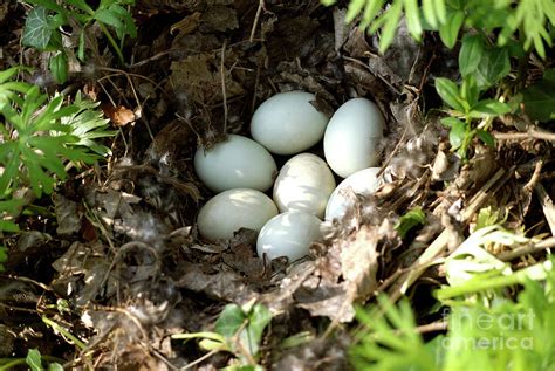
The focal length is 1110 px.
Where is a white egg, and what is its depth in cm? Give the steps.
Location: (234, 213)
Endpoints: (197, 224), (273, 203)
Apparent size = sqrt((273 - 197)^2 + (224 - 203)^2) = 79 px
True size: about 5.9 cm
Depth = focal length * true size / apparent size = 1110 * 5.9 / 79 = 82.9 cm
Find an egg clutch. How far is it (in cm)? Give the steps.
Location: (295, 178)
Endpoints: (199, 227), (382, 117)
Apparent size = sqrt((382 - 199)^2 + (227 - 117)^2) = 214 px
True size: about 16.0 cm
Depth = focal length * true size / apparent size = 1110 * 16.0 / 214 = 83.0 cm
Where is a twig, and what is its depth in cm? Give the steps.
Location: (445, 238)
Endpoints: (390, 297), (505, 171)
Apparent size = sqrt((505 - 390)^2 + (297 - 171)^2) = 171 px
True size: about 10.6 cm
Depth = focal length * true size / apparent size = 1110 * 10.6 / 171 = 68.8 cm
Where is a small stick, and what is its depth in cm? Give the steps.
Location: (224, 83)
Endpoints: (224, 40), (225, 132)
Apparent size = sqrt((225 - 224)^2 + (132 - 40)^2) = 92 px
True size: about 7.2 cm
Depth = focal length * true size / apparent size = 1110 * 7.2 / 92 = 86.9 cm
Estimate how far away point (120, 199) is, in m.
0.78
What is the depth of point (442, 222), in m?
0.71
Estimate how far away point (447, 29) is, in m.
0.66
